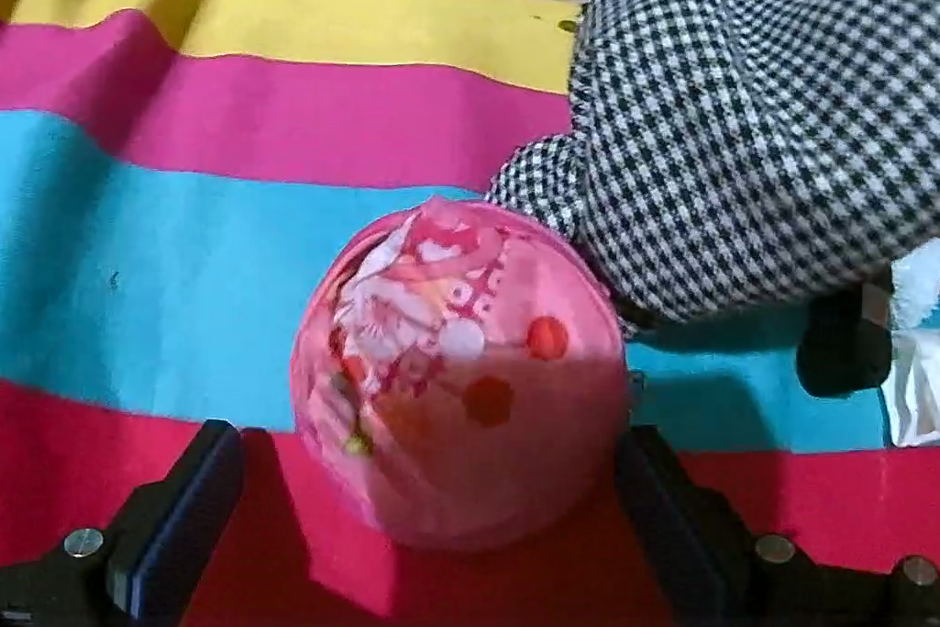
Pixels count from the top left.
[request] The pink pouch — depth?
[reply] 10.1 cm
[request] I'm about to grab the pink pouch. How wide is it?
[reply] 6.9 cm
